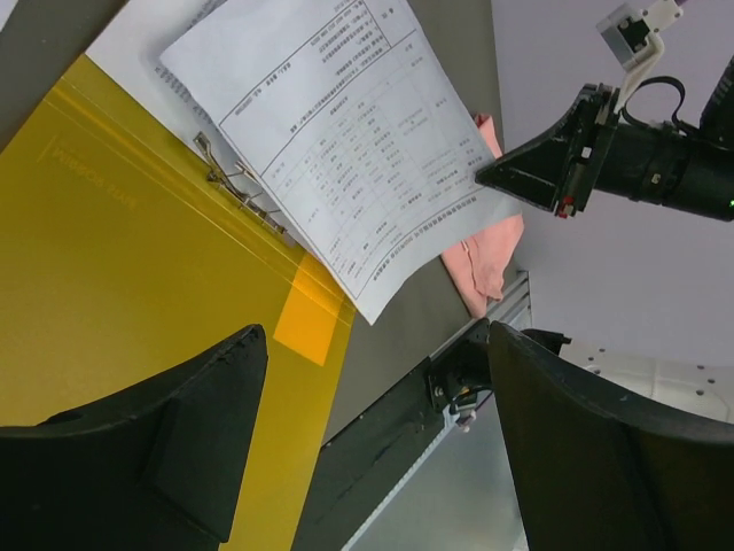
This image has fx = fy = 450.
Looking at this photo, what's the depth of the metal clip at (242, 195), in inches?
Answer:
14.0 in
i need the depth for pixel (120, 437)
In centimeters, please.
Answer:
6.6 cm
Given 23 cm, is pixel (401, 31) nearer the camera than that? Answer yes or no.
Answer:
no
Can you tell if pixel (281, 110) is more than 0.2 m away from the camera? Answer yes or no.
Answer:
yes
